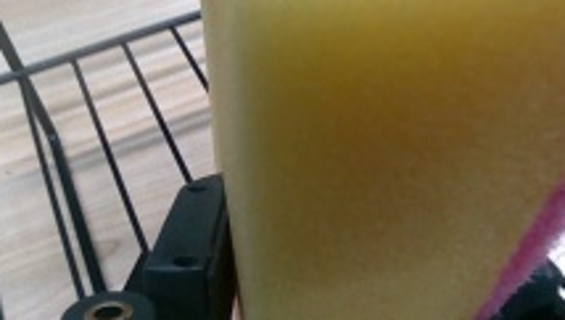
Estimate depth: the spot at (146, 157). 20.6 centimetres
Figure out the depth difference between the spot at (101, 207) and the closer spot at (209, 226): 10.7 centimetres
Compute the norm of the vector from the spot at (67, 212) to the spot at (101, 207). 1.2 centimetres
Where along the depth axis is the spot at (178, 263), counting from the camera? 7.7 centimetres
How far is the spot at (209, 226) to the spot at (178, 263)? 1.0 centimetres
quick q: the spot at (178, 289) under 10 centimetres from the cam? yes
